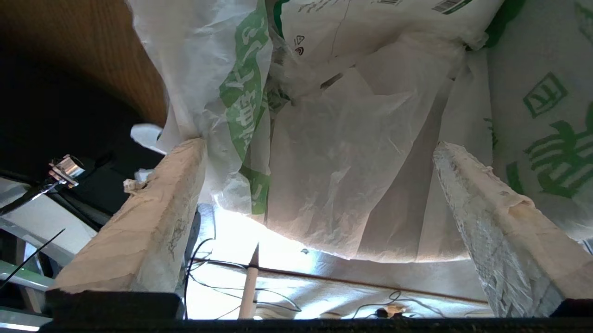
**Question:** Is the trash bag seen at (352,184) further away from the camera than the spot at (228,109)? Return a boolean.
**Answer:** true

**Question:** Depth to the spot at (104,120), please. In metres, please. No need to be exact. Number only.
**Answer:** 0.41

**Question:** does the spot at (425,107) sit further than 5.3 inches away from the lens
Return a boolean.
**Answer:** true

